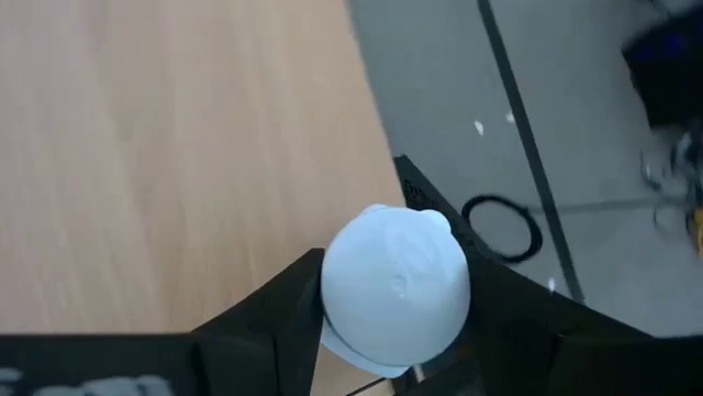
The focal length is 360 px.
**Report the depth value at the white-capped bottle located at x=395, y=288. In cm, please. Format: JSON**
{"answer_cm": 8.2}

